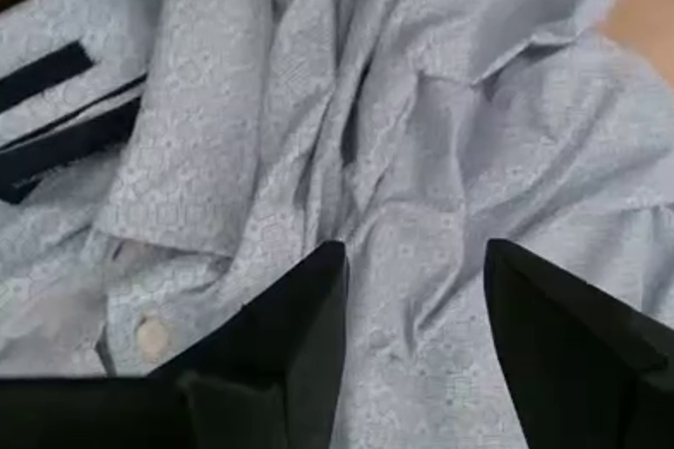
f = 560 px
How far is the cloth near column 398, row 108 from me, looking through this camera? Tell me briefly.
Answer: 24.4 cm, roughly.
